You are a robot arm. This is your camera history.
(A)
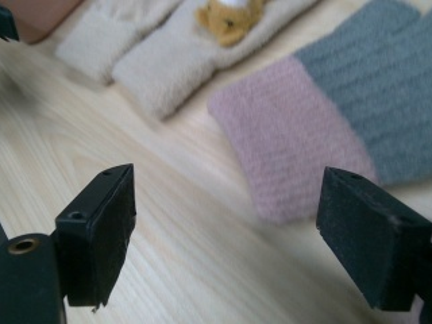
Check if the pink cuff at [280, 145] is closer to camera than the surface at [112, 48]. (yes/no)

yes

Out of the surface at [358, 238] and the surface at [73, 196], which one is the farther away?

the surface at [73, 196]

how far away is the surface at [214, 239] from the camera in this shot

0.142 m

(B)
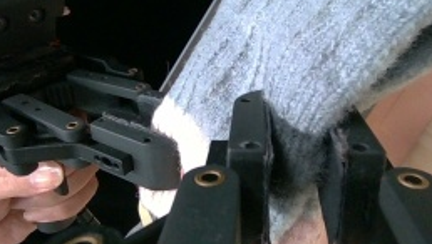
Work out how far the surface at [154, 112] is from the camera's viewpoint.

0.173 m

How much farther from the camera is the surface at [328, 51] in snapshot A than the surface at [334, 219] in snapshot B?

0.077 m

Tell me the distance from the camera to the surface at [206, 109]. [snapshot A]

0.183 m

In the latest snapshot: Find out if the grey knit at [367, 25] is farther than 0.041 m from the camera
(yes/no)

yes

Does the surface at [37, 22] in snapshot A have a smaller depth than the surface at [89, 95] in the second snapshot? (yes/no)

no

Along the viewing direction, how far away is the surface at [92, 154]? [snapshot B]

0.158 m

